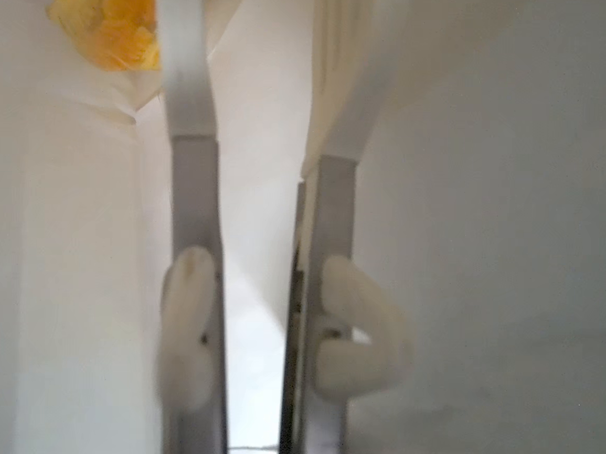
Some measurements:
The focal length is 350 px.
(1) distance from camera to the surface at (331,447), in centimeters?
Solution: 6.4
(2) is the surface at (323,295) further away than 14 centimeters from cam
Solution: No.
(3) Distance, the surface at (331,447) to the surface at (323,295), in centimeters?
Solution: 2.6
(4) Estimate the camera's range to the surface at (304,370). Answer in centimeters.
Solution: 6.6
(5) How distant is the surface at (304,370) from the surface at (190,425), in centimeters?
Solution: 2.2
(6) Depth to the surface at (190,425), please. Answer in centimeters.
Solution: 5.7
